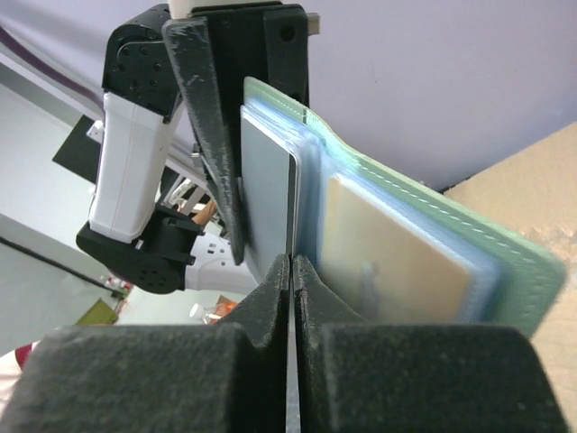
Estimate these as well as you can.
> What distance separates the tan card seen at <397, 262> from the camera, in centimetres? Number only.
10.1
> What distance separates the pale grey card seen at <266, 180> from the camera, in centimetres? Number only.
15.6
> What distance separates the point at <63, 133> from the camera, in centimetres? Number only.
273.2
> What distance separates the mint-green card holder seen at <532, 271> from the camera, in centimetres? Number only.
7.0
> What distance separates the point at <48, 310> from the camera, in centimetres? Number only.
245.4
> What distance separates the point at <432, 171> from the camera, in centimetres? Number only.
66.0
